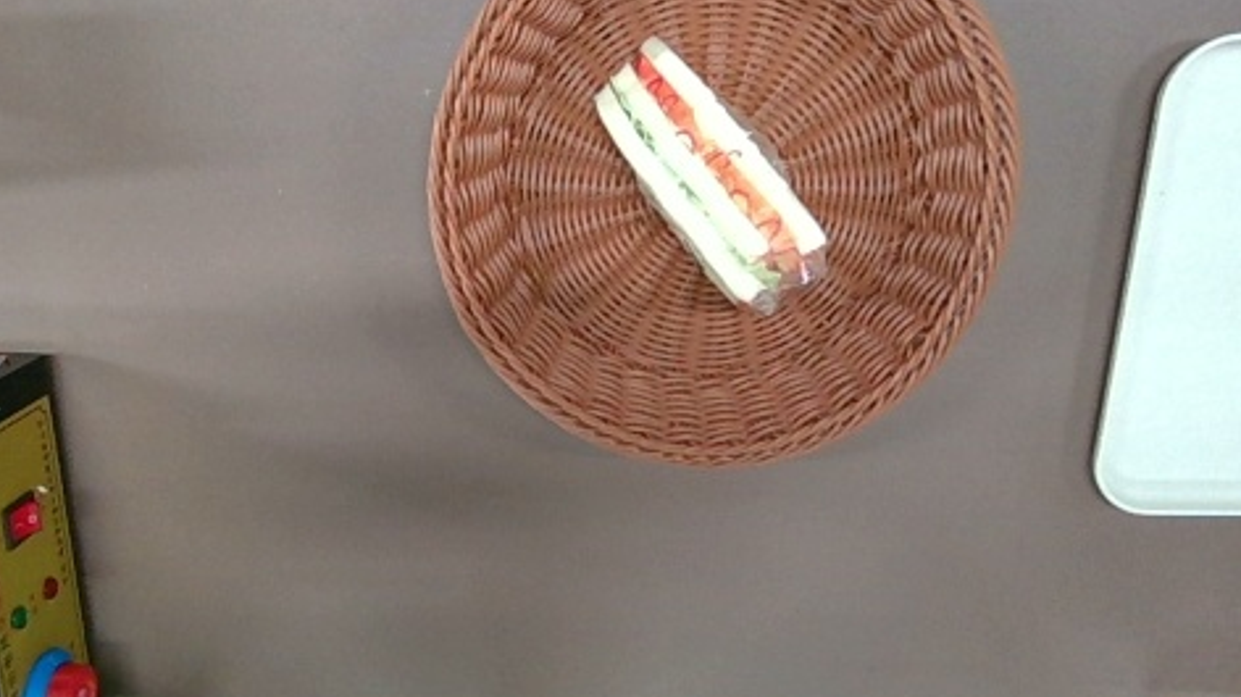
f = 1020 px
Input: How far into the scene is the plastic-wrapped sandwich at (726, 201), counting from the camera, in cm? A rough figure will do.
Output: 46 cm
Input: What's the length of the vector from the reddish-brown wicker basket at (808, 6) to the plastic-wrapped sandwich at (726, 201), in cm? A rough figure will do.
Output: 14 cm
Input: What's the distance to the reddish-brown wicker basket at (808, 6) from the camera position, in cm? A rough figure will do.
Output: 52 cm
